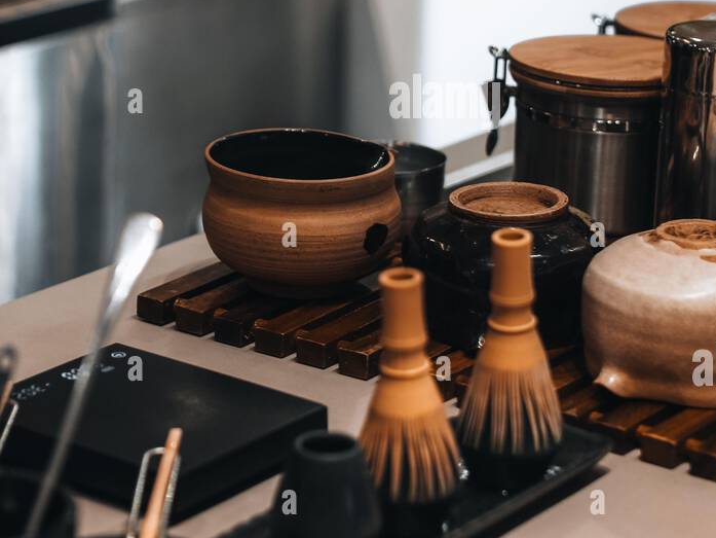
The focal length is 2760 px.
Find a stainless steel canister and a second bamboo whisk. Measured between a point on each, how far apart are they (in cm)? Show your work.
Stainless steel canister: pixel (711, 120), depth ~ 147.3 cm
Second bamboo whisk: pixel (510, 378), depth ~ 126.2 cm
Gap across the image ~ 16.4 cm
Depth gap = 147.3 - 126.2 = 21.1 cm
Distance = sqrt(gap across the image**2 + depth gap**2) = sqrt(16.4**2 + 21.1**2) = 26.7 cm
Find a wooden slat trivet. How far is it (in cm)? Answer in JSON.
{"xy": [571, 377], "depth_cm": 140.3}
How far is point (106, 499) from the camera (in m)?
1.271
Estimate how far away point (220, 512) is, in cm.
126.9
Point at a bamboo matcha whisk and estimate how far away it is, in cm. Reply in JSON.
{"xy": [409, 410], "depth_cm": 121.6}
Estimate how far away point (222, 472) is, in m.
1.276
